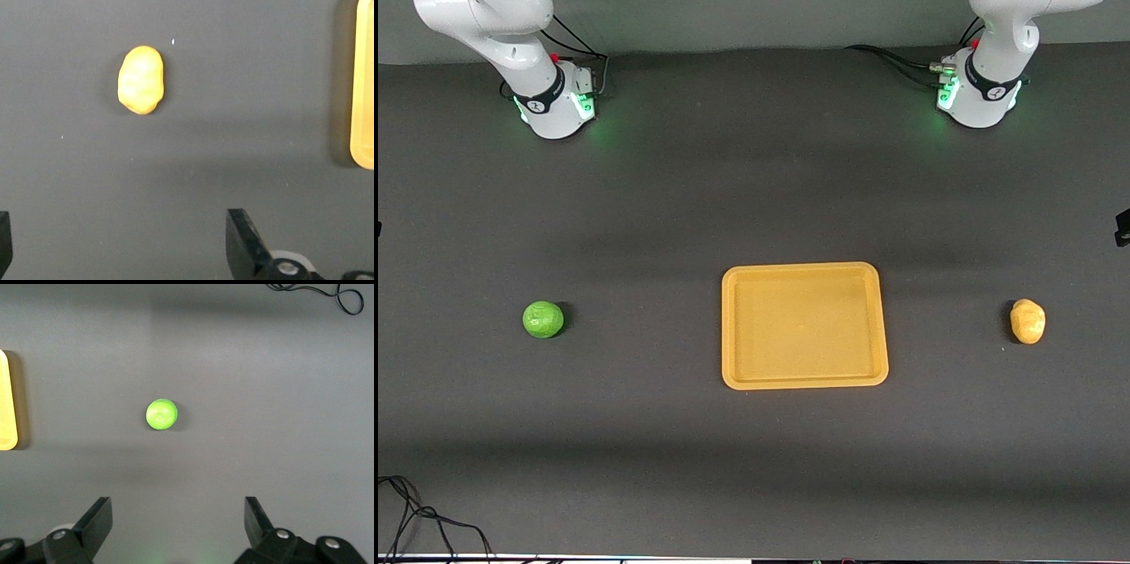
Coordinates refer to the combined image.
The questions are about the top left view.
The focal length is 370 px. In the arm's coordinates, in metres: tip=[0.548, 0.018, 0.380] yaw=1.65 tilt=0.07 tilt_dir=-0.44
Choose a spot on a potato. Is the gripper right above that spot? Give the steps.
Potato: at (142, 80)
Where the gripper would land: (144, 104)
Offset right in the image ~ -0.001 m
Offset up in the image ~ 0.032 m
Image right, in the arm's axes = (cos(yaw), sin(yaw)) = (cos(1.65), sin(1.65)) = (-0.079, 0.997)
Image up, in the arm's axes = (-sin(yaw), cos(yaw)) = (-0.997, -0.079)
Move = offset right * image right + offset up * image up = -0.001 * (-0.079, 0.997) + 0.032 * (-0.997, -0.079) = (-0.032, -0.004) m
Goal = tip + move = (0.548, 0.018) + (-0.032, -0.004) = (0.516, 0.014) m
Distance to move = sqrt((-0.032)**2 + (-0.004)**2) = 0.032 m
Lined up (within 0.02 m)? 0.032 >= 0.02, so no
